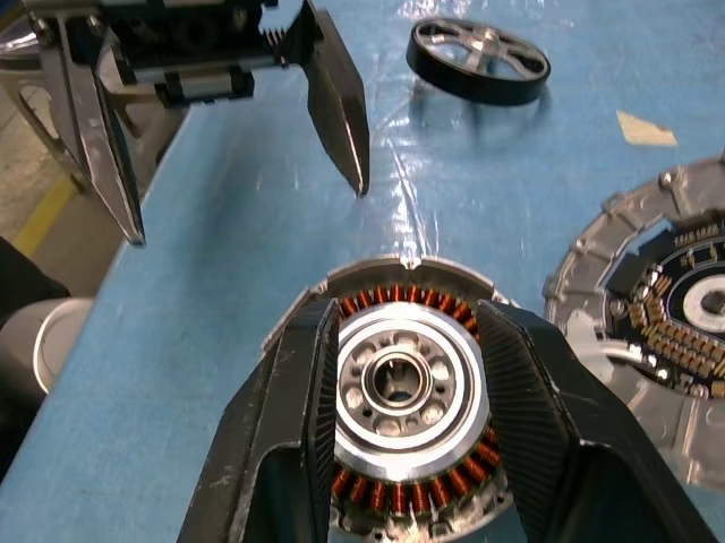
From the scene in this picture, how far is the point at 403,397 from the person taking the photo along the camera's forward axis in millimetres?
146

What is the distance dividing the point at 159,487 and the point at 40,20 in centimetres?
16.0

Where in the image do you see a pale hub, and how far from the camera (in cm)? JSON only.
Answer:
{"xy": [400, 380], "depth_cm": 14.7}

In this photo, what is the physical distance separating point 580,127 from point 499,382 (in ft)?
0.73

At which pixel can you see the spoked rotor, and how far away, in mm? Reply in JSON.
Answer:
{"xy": [479, 62], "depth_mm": 248}

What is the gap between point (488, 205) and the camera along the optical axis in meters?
0.23

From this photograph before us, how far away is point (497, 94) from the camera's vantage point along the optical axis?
0.24m

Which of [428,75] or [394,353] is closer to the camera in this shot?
[394,353]

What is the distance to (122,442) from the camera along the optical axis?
0.18 m

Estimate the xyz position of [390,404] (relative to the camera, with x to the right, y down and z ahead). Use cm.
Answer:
(1.0, 4.1, 14.1)

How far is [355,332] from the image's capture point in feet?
0.52

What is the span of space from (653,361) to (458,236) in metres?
0.11

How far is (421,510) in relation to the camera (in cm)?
12.4

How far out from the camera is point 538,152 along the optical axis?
9.76 inches

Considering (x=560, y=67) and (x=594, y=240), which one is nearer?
(x=594, y=240)

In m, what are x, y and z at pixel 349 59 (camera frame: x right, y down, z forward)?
(-0.003, -0.076, 0.156)

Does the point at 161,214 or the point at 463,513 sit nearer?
the point at 463,513

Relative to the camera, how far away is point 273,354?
7.8 centimetres

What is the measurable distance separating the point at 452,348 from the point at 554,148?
158mm
